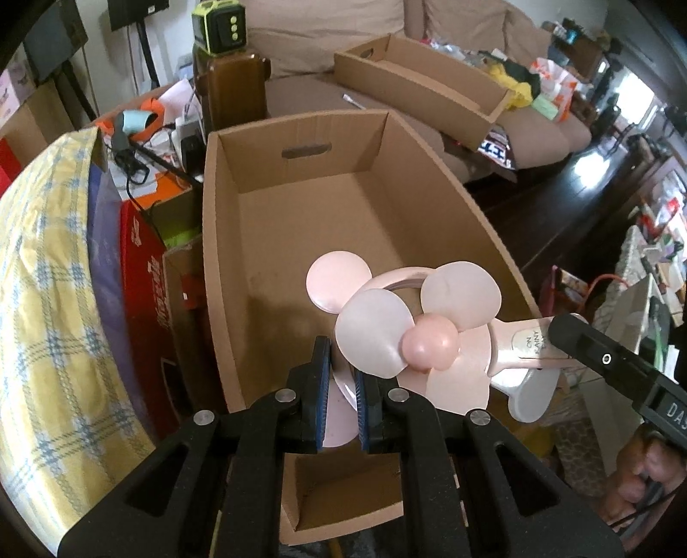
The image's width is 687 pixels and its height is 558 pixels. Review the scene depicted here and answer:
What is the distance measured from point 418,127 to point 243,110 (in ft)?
1.14

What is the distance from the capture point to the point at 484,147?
477 mm

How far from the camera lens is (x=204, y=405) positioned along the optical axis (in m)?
0.26

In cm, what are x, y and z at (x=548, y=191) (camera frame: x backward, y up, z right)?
(-114.5, 49.8, 121.5)

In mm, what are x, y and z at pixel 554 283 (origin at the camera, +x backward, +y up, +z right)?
(-682, -23, 724)

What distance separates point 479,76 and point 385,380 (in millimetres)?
727

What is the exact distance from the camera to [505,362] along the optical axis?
10.8cm

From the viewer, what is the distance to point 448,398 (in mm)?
94

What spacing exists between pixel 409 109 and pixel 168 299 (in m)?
0.56

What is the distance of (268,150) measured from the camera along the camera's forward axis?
30.5 cm

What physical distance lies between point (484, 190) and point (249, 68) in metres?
1.12

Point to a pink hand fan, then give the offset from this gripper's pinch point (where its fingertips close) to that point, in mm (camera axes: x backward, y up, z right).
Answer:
(412, 339), offset (38, 12, 26)

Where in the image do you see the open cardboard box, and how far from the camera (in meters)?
(296, 241), 0.324 meters

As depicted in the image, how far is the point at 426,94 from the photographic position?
0.41 metres

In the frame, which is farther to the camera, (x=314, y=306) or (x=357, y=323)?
(x=314, y=306)

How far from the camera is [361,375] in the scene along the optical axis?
0.09 m

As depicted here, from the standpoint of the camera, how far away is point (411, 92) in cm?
42.6

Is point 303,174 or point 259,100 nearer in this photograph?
point 259,100

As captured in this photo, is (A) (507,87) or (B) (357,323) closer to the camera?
(B) (357,323)
